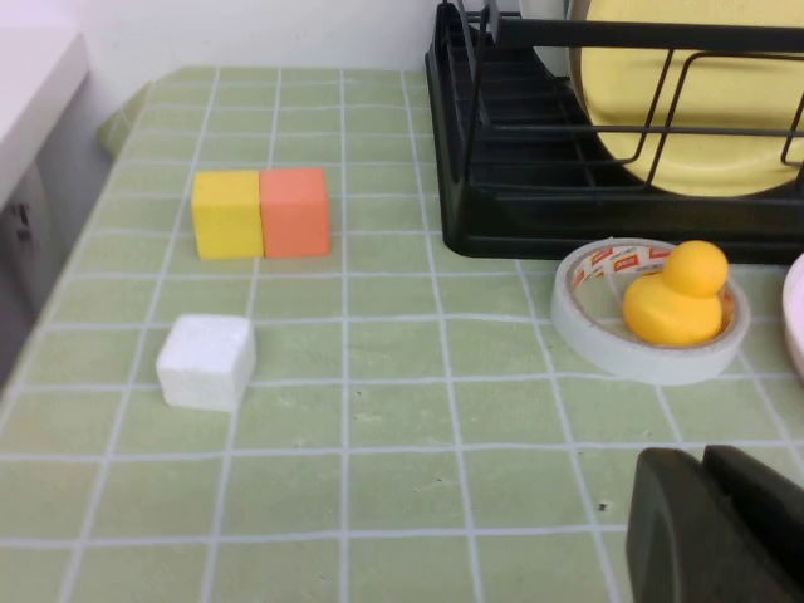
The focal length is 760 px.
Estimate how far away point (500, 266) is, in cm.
38.8
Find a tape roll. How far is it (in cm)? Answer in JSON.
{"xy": [626, 357], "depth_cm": 32.2}
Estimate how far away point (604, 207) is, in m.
0.386
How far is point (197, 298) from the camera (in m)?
0.365
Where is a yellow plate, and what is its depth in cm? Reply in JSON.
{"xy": [735, 93], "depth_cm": 39.6}
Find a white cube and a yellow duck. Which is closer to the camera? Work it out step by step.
White cube: at (207, 357), depth: about 29.6 cm
Yellow duck: at (671, 307), depth: about 33.4 cm
Depths: 29.6 < 33.4
Closer to the camera: white cube
